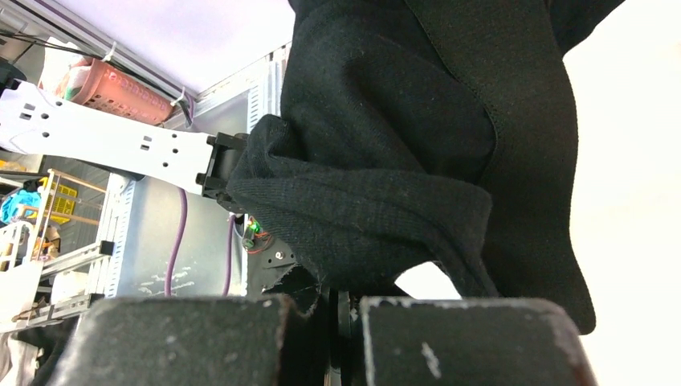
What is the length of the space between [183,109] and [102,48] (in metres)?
0.173

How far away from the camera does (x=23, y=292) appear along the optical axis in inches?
30.93

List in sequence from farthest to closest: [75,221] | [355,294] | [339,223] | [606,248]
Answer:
[75,221] → [606,248] → [339,223] → [355,294]

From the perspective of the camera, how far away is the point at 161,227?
66.5cm

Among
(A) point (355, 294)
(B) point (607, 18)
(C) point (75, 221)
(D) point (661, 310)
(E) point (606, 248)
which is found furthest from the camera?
(C) point (75, 221)

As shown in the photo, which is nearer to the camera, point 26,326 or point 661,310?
point 661,310

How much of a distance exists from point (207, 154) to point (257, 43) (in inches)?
13.46

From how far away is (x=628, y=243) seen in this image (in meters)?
0.301

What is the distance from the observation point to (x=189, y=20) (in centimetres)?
58.5

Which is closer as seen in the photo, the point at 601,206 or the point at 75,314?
the point at 601,206

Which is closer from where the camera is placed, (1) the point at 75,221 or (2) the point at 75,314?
(2) the point at 75,314

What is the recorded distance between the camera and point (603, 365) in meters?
0.285

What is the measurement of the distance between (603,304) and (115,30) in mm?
780

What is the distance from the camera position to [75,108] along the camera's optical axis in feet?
1.156

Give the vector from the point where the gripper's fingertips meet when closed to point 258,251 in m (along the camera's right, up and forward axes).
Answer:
(-0.116, -0.066, 0.358)

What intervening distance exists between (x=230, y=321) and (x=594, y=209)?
0.382m

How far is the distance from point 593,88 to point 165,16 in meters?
0.624

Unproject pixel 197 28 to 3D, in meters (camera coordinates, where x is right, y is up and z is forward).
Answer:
(-0.247, 0.289, 0.602)

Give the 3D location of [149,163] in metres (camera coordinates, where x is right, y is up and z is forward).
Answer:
(-0.203, 0.033, 0.371)

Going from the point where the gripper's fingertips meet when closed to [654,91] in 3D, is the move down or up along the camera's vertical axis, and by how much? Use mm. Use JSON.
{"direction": "up", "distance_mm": 114}

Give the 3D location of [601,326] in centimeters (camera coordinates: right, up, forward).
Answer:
(22.4, -11.2, 29.3)

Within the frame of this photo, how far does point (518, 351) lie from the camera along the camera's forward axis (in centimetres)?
3.1

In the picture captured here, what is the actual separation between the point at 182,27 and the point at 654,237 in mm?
700

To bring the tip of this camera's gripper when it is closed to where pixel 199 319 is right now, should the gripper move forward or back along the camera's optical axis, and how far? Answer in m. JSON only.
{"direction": "back", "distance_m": 0.117}

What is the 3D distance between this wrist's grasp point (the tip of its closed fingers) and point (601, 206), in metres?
0.298

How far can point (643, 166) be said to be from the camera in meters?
0.312

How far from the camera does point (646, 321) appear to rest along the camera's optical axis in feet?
0.921
